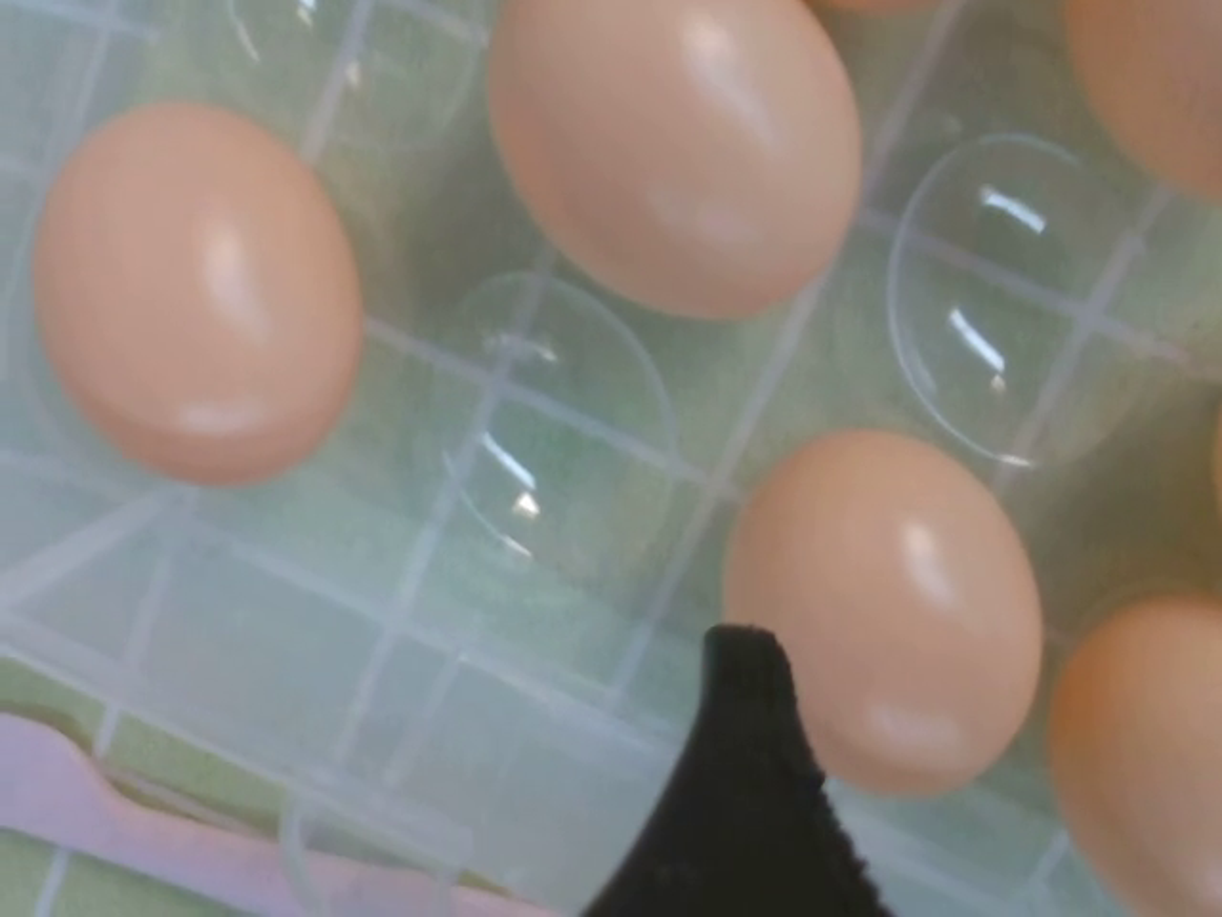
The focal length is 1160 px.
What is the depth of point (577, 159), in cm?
14.2
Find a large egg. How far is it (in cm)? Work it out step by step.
Location: (197, 287)
Edge pixels: (181, 103), (213, 482)
Span in the image = √((213 − 181)² + (482 − 103)²) = 380 px
Real span ≈ 5.2 cm
Distance = focal length × real span ÷ span in the image = 1160 × 5.2 ÷ 380 = 15.9 cm
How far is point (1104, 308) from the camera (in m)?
0.18
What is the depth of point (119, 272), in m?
0.15
